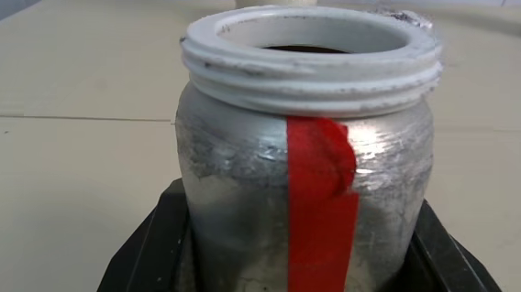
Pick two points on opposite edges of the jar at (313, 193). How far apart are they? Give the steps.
Physical span ≈ 4.1 cm
Opposite edges: (186, 193), (423, 193)
Span in pixels = 423 − 186 = 237 px
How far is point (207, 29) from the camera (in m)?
0.063
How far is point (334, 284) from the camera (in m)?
0.060
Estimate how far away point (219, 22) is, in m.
0.067
